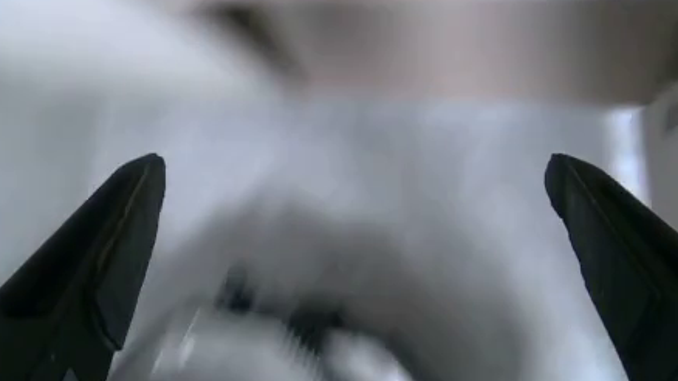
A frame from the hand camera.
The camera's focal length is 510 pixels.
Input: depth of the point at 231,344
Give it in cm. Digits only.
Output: 54.2
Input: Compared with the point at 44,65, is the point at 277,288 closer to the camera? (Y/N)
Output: N.
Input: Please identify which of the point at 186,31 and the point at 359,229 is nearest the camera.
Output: point at 186,31
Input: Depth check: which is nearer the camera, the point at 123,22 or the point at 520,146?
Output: point at 123,22
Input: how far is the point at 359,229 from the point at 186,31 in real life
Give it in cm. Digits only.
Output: 41.9
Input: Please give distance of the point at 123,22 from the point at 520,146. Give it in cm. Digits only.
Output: 52.4
